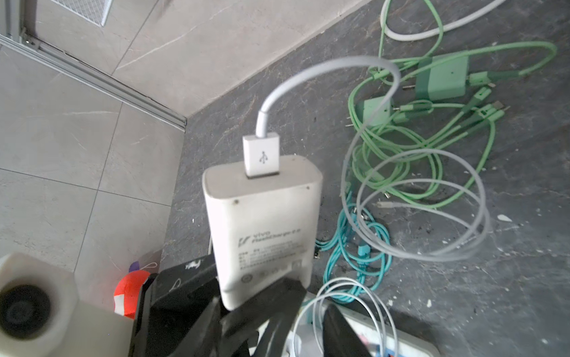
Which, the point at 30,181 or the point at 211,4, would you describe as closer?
the point at 211,4

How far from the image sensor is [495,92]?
0.25 m

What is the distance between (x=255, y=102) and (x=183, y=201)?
33.1 centimetres

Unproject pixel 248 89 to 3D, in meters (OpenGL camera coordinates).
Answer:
(-0.093, 0.203, -0.558)

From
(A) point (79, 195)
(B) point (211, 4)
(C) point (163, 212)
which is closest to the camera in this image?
(B) point (211, 4)

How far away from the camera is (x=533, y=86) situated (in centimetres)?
23.4

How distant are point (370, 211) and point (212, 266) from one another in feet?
0.77

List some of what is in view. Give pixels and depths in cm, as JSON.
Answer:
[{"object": "white charger", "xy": [263, 233], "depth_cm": 8.6}, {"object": "glossy USB plug", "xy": [261, 156], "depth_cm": 8.5}]

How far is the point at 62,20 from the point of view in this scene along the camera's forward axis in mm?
481

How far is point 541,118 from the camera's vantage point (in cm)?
22.5

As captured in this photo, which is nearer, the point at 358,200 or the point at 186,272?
the point at 186,272

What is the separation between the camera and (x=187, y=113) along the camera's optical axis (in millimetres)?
793

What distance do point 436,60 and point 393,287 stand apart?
0.24 m

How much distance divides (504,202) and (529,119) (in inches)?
3.05

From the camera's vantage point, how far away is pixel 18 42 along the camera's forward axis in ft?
1.64

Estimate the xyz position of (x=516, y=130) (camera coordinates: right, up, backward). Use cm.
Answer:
(22.2, 4.2, -23.3)

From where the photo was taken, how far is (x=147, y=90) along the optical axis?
0.68 metres

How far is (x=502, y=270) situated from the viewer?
0.694 feet
